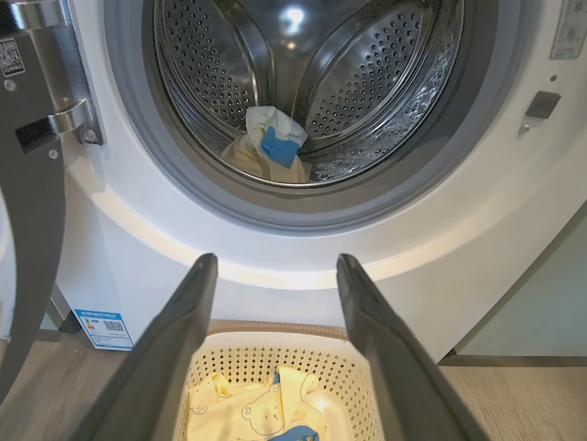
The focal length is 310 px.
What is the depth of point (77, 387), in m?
0.486
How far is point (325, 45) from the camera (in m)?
0.581
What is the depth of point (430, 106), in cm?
34.4
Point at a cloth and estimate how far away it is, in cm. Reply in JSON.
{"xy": [250, 418], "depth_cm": 44.0}
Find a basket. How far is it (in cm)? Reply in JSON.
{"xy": [244, 355], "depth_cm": 46.4}
